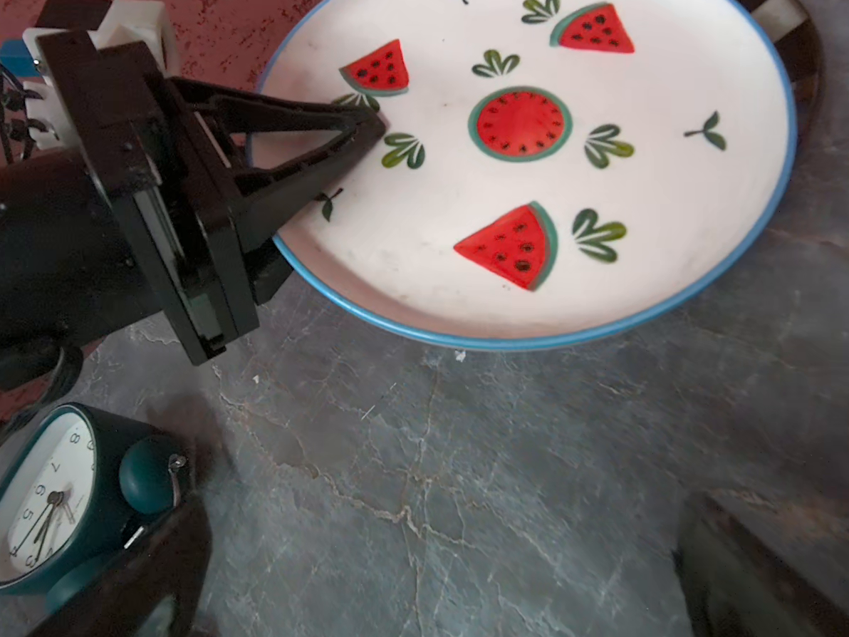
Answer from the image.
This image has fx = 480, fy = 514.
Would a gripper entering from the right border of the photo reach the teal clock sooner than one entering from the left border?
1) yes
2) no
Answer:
2
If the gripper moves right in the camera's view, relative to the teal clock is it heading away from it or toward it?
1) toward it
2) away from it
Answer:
2
